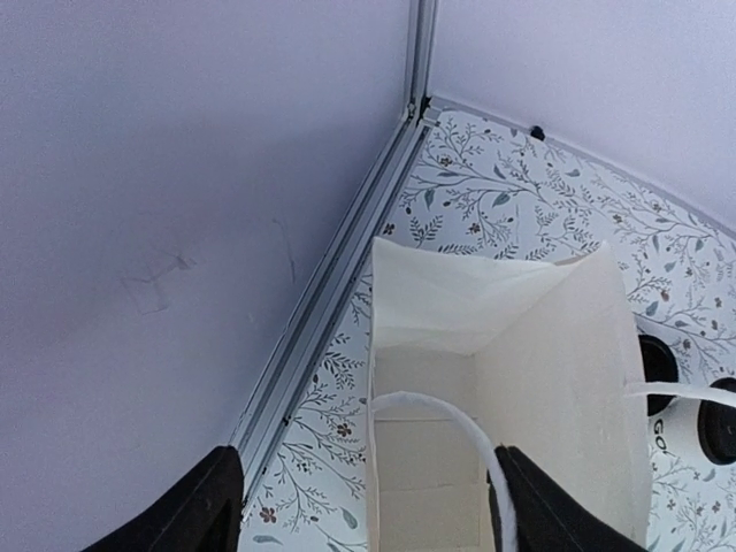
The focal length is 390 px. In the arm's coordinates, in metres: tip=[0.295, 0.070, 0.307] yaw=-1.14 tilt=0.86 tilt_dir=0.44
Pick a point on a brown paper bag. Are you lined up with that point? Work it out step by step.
Brown paper bag: pixel (472, 344)
Where the gripper would land, going straight down: (371, 442)
Error right in the image ≈ 0.094 m
Error up in the image ≈ 0.087 m
Image right, in the arm's axes = (cos(yaw), sin(yaw)) = (cos(-1.14), sin(-1.14)) = (0.418, -0.909)
Image up, in the arm's axes = (-sin(yaw), cos(yaw)) = (0.909, 0.418)
Move = error right · image right + error up · image up = 0.094 · (0.418, -0.909) + 0.087 · (0.909, 0.418) = (0.118, -0.049) m
Target = tip + move = (0.295, 0.070) + (0.118, -0.049) = (0.413, 0.021) m
Length of the move = √(0.118² + (-0.049)²) = 0.128 m
Lined up (within 0.02 m)? 0.128 ≥ 0.02, so no
